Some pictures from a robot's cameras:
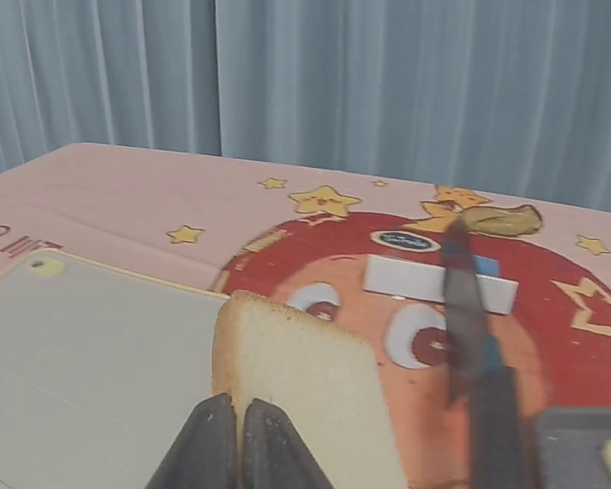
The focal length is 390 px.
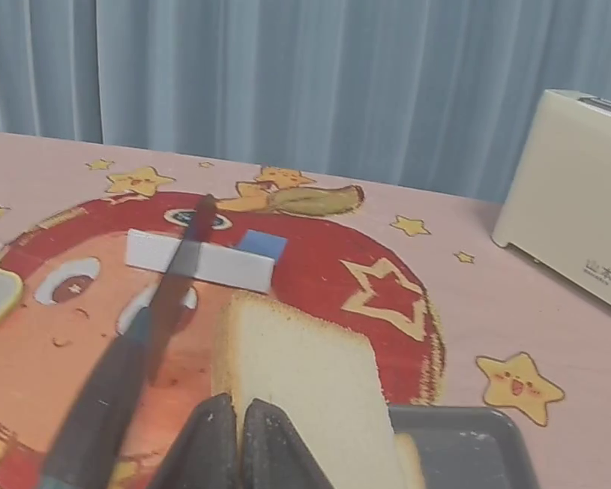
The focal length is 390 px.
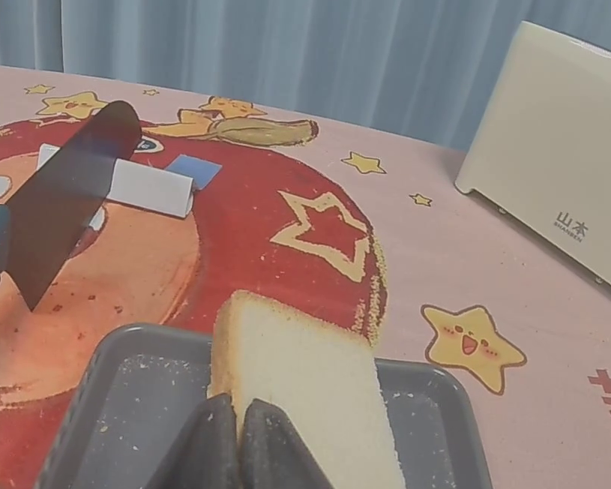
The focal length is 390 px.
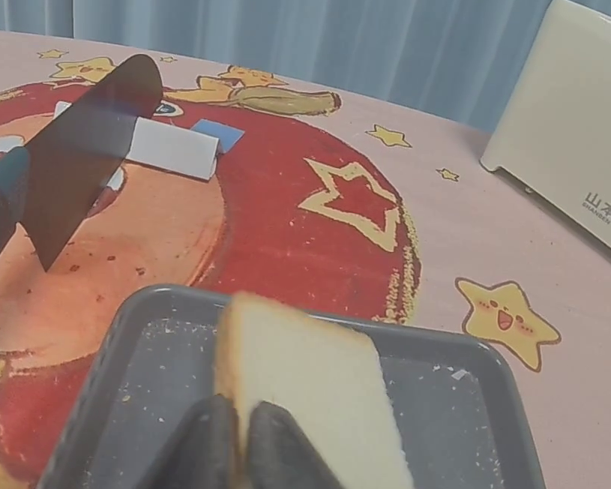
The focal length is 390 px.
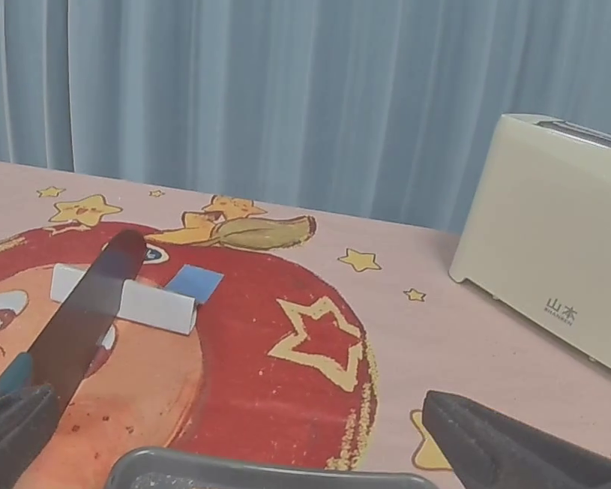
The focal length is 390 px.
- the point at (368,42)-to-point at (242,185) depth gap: 19.2cm.
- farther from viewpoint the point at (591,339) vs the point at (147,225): The point at (147,225).
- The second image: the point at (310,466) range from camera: 7.0cm.
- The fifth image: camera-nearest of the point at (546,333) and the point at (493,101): The point at (546,333).
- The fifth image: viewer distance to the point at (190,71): 87.4cm.
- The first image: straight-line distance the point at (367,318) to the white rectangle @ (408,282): 4.5cm.
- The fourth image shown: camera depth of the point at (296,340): 10.9cm.
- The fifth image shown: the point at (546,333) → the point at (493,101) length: 68.1cm.
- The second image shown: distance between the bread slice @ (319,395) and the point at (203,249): 19.3cm.
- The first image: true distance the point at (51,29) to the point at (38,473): 151.1cm.
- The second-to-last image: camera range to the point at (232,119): 29.8cm.
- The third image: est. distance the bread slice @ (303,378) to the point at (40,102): 40.9cm.
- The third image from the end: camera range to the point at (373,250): 25.1cm.
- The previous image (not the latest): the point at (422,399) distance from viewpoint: 14.3cm.
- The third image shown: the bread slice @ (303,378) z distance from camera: 10.3cm.
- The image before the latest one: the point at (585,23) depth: 22.9cm.
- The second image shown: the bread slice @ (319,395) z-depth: 10.5cm.
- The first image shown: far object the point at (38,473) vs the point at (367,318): The point at (367,318).
